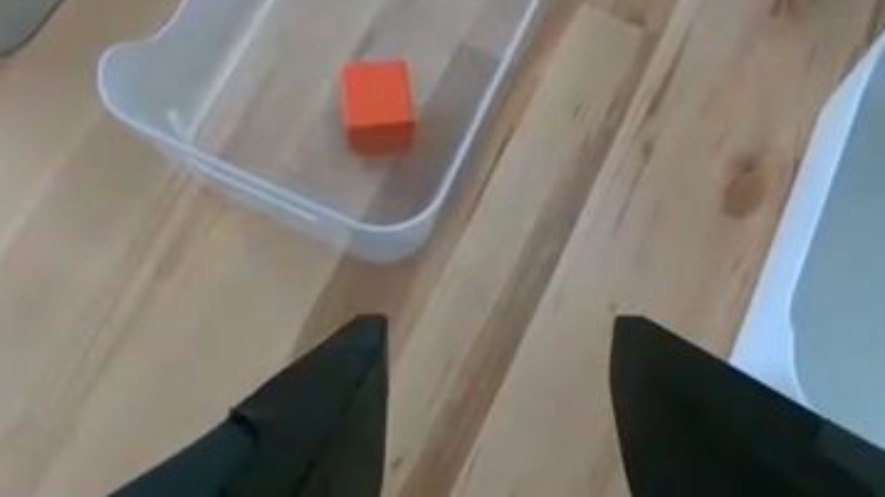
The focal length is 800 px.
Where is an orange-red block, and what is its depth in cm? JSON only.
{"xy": [376, 100], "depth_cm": 34.5}
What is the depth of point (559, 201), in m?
0.369
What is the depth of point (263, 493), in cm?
6.1
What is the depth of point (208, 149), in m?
0.371
